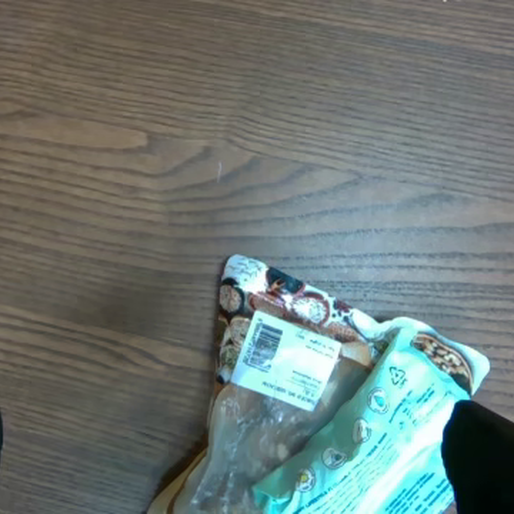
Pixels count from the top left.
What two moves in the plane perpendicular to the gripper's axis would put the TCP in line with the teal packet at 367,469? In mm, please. right 73 mm, down 116 mm
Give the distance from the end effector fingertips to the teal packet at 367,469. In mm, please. 160 mm
